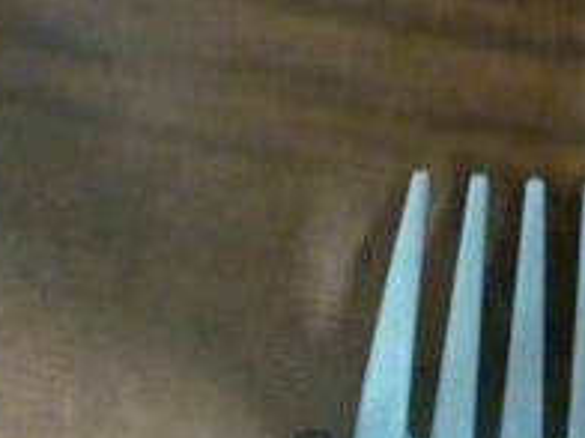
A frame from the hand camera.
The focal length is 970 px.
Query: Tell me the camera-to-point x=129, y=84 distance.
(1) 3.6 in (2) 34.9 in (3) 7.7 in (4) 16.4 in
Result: (1)
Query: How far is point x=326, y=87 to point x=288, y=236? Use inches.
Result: 0.6 in.
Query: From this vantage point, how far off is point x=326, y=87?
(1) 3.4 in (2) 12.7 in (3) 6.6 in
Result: (1)
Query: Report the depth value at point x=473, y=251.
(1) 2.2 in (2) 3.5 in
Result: (2)
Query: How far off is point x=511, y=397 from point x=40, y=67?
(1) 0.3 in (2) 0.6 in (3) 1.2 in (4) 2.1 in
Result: (4)
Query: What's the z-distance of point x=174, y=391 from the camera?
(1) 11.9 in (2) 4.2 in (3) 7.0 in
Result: (2)
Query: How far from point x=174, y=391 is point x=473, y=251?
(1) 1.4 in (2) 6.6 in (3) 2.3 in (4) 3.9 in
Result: (1)
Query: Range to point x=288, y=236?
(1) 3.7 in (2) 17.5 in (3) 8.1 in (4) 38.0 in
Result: (1)
